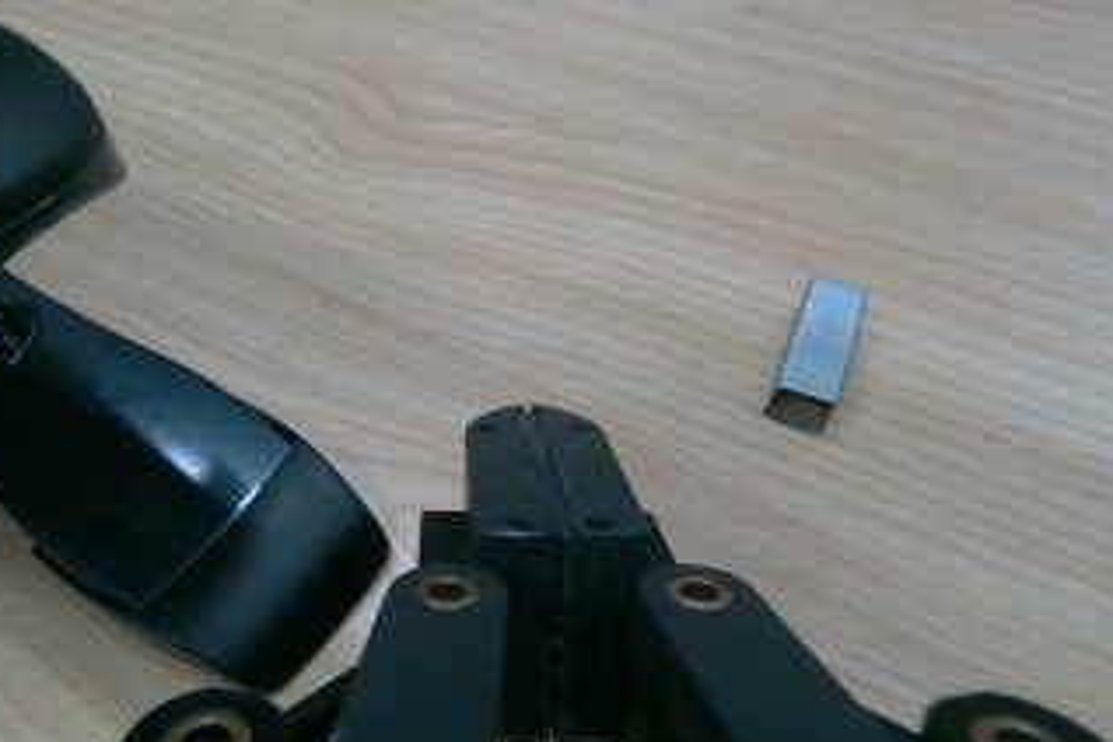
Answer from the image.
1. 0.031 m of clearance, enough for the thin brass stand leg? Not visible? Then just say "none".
none
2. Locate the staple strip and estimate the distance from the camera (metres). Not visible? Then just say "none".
[817, 351], 0.163 m
